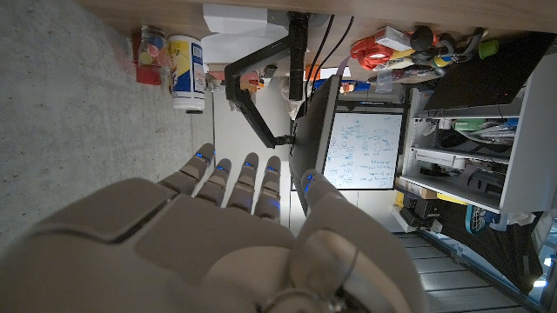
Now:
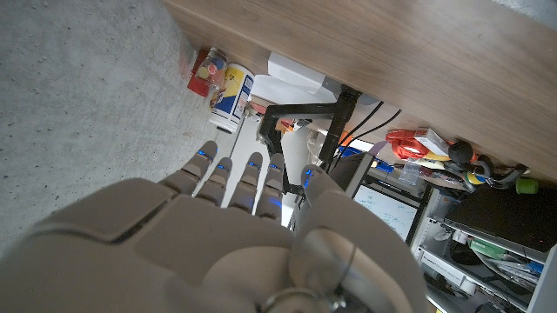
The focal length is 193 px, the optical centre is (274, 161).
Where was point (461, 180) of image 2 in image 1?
[432, 68]
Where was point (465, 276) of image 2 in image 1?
[455, 156]
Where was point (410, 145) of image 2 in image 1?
[374, 52]
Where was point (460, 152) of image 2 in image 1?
[421, 39]
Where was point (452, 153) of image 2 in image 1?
[414, 43]
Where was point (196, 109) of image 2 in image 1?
[157, 101]
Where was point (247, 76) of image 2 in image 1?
[193, 45]
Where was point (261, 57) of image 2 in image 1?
[197, 16]
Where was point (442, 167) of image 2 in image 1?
[411, 62]
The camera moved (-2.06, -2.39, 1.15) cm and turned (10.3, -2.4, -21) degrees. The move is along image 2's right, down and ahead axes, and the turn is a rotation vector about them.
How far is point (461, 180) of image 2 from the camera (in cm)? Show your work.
Match in image 1: (432, 68)
Lens distortion: small, but non-square pixels can throw off triangulation
Estimated depth ≈ 85.3 cm
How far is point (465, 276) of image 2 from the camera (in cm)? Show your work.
Match in image 1: (455, 156)
Lens distortion: small, but non-square pixels can throw off triangulation
Estimated depth ≈ 156.5 cm
